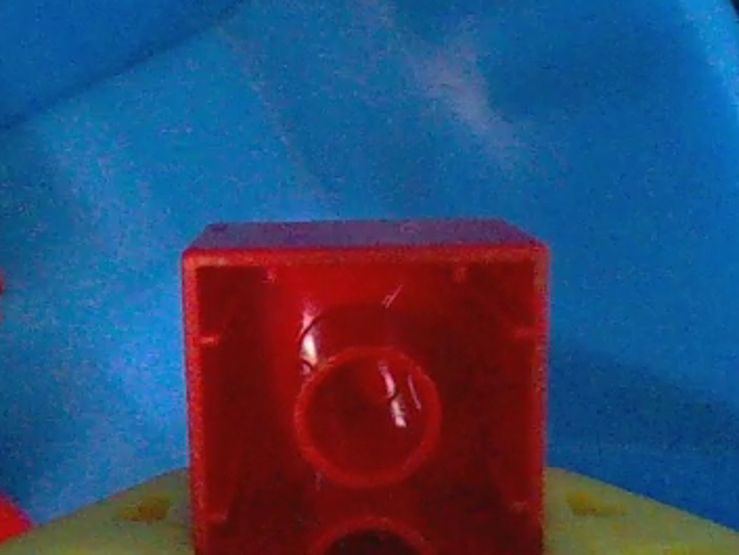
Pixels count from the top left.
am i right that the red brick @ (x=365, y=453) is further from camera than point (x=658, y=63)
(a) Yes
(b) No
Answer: (b) No
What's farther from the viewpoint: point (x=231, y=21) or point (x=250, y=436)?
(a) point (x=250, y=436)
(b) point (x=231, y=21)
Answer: (b) point (x=231, y=21)
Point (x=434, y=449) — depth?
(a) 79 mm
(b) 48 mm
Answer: (a) 79 mm
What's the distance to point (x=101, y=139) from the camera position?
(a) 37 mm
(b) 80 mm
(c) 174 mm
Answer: (c) 174 mm
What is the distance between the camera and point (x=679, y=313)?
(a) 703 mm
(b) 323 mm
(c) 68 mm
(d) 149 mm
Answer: (d) 149 mm
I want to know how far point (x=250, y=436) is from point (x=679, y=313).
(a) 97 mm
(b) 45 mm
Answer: (a) 97 mm
